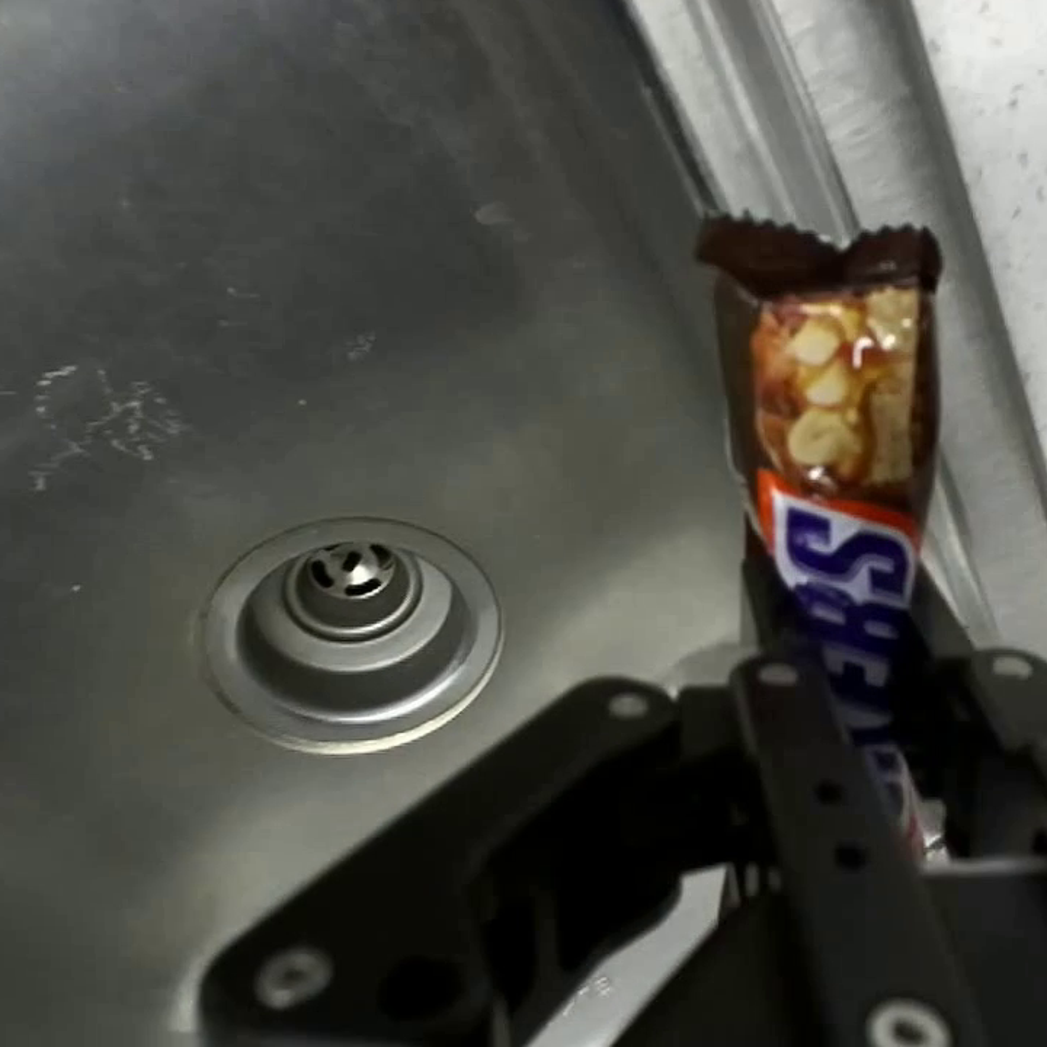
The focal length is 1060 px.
> If you slide a sheet of paper down over the printed photo from its top edge, which of the wrapper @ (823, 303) or the drain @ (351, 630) gets hidden first?
The wrapper
> A tray lid slides in from the camera's right side. Which is hidden first: the wrapper or the drain?
The wrapper
> If you stood behind the lens, would the drain be on your right compared to the wrapper?
No
> If this were one lens of a stereo pair, which would show the smaller disparity between left and right images: the drain or the wrapper?
The drain
